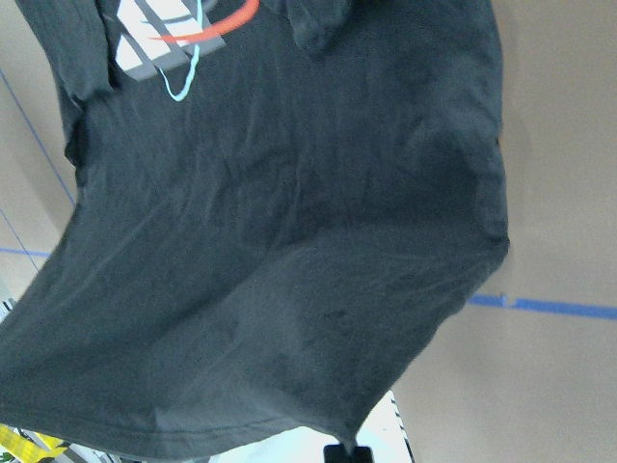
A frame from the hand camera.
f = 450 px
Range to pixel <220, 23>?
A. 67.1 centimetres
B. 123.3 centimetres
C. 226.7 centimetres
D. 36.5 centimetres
D. 36.5 centimetres

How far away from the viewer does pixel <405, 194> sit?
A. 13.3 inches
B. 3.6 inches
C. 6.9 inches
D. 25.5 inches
A. 13.3 inches

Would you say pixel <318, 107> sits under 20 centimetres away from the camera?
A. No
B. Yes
A. No

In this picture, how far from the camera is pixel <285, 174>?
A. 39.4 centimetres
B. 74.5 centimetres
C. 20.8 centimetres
A. 39.4 centimetres

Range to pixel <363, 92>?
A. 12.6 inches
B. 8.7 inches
A. 12.6 inches

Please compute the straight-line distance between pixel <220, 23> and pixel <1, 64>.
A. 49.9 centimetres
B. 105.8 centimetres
A. 49.9 centimetres

